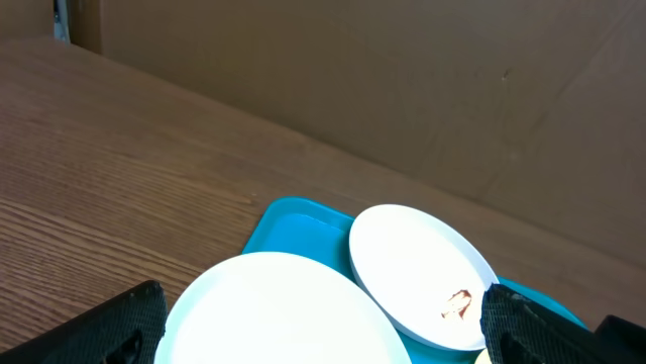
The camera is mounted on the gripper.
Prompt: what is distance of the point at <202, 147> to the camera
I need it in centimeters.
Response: 45.0cm

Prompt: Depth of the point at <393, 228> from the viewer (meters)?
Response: 0.412m

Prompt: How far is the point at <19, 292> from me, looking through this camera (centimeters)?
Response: 21.9cm

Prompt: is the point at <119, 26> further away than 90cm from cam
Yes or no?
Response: No

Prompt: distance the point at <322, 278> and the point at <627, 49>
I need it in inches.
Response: 22.0in

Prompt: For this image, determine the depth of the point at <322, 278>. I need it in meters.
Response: 0.296m

